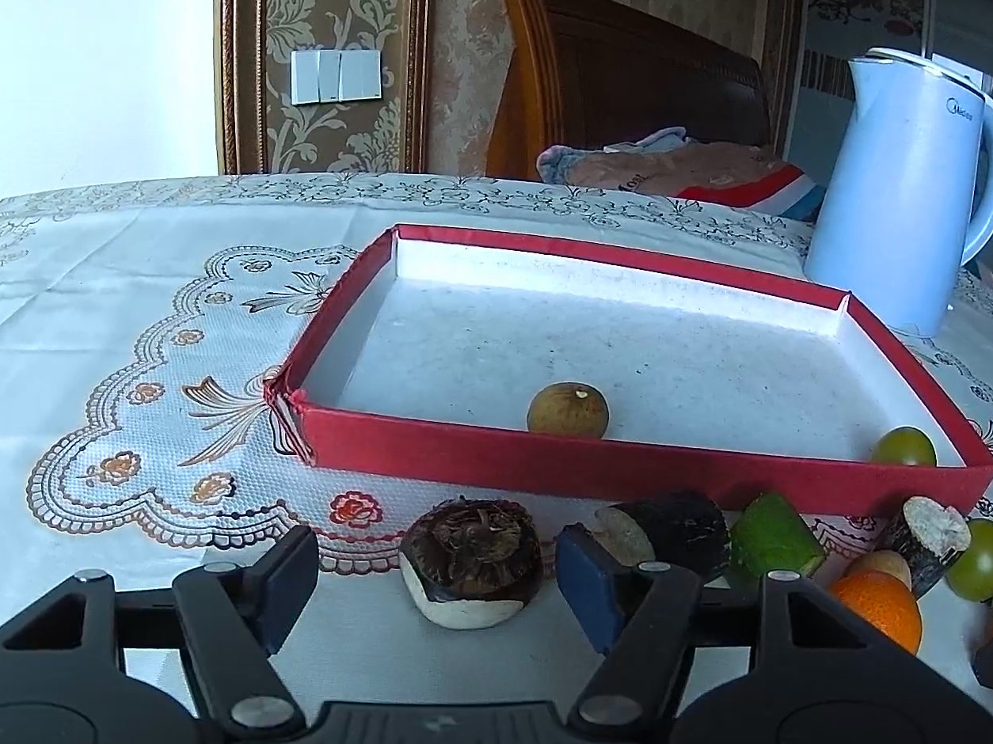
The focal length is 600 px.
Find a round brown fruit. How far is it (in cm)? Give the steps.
Pixel: (564, 409)
Edges: (529, 406), (608, 411)
Size in the image = sqrt((608 - 529)**2 + (411 - 406)**2) = 79 px
Physical size ~ 3.1 cm
Distance from the camera = focal length * physical size / size in the image = 600 * 3.1 / 79 = 23.5 cm
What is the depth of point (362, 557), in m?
0.186
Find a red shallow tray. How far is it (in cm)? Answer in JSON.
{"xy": [336, 438], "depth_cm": 20.2}
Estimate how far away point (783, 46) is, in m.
2.323
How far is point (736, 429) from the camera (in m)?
0.252
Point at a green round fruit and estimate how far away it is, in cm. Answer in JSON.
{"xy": [903, 445], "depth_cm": 19.8}
